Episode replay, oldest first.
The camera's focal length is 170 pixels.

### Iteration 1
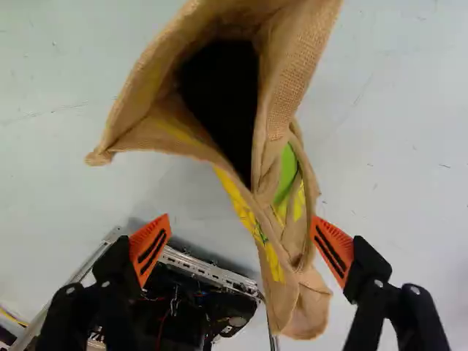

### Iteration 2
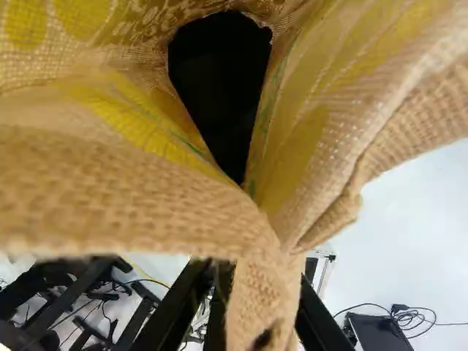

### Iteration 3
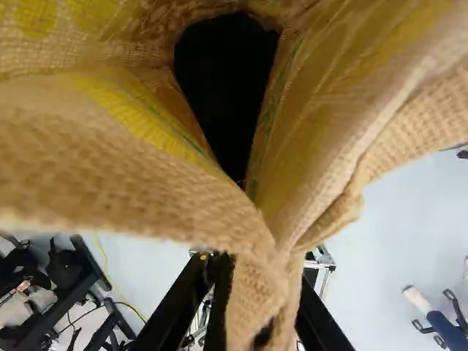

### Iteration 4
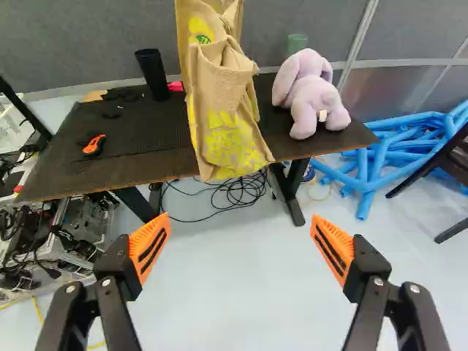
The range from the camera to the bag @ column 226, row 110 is 27.8 cm.
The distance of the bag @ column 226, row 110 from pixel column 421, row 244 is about 134.3 cm.
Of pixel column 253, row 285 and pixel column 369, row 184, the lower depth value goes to pixel column 253, row 285.
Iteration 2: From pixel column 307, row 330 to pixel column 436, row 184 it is 151.7 cm.
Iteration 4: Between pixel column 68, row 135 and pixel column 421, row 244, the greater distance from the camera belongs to pixel column 421, row 244.
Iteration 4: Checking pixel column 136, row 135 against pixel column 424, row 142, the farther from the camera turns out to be pixel column 424, row 142.
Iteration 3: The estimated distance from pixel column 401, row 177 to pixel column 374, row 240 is 45.0 cm.
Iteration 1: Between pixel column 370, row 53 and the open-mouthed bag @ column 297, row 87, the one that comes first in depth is the open-mouthed bag @ column 297, row 87.
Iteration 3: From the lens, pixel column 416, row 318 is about 138.9 cm away.
